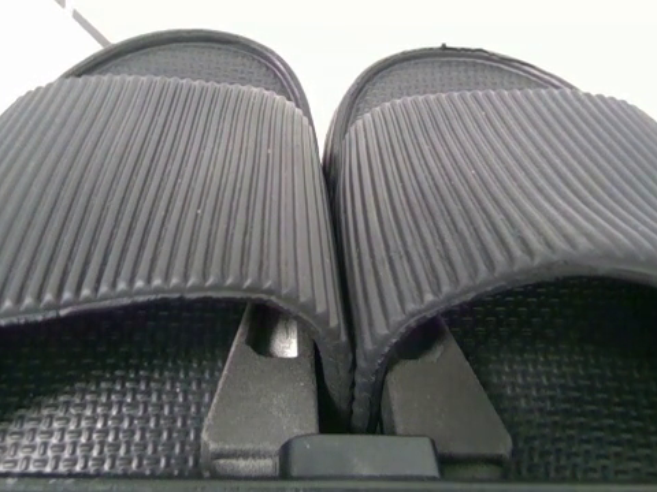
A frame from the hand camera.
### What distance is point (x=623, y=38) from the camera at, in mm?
349 mm

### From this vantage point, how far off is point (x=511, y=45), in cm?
39 cm

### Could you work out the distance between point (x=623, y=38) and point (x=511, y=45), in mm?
79 mm

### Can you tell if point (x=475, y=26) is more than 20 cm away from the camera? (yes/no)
yes

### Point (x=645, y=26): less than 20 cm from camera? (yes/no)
no

